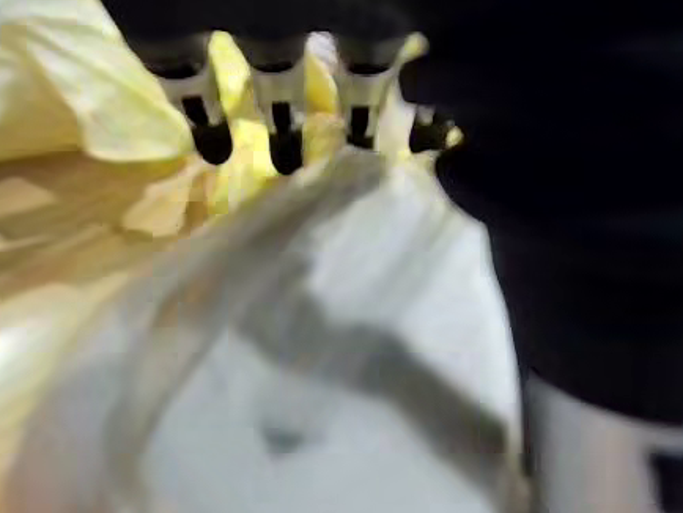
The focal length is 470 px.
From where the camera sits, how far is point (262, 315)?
165 mm

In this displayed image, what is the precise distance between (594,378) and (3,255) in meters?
0.175

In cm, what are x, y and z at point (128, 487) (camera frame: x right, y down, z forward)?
(-5.8, 6.3, 12.7)

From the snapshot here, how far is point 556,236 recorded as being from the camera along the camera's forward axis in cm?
6.1

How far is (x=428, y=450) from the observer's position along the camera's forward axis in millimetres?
148

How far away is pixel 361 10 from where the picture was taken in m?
0.084

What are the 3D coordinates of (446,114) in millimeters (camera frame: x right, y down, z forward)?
(14, -19, 64)

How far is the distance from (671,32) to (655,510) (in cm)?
6.9

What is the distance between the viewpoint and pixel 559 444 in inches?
3.22

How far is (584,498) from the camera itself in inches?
3.25

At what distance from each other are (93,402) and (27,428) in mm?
19

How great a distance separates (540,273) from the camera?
67 millimetres

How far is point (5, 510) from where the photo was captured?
0.120 meters

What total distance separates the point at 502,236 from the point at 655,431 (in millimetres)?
35

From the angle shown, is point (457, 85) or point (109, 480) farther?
point (109, 480)

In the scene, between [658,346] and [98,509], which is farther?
[98,509]

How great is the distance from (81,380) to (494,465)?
0.126m

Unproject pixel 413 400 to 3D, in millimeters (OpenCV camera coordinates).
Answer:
(22, 46, 156)

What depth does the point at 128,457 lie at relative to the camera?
13.1cm

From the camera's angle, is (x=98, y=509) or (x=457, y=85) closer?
(x=457, y=85)
